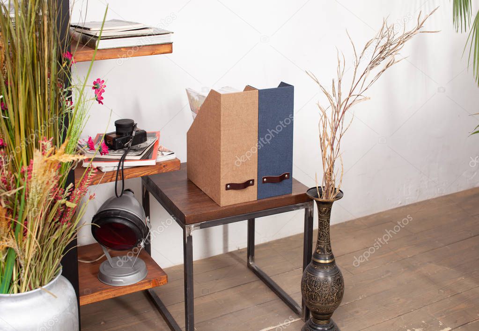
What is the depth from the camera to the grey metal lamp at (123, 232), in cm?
197.9
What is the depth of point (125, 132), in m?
1.993
